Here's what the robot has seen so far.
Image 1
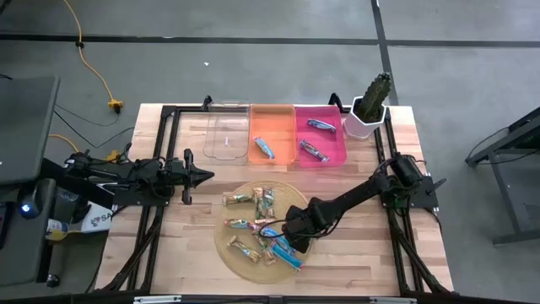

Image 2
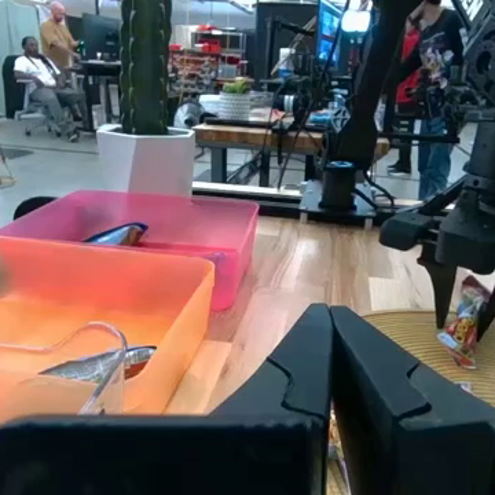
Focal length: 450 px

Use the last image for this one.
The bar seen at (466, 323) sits 0.335 meters from the gripper's fingertips.
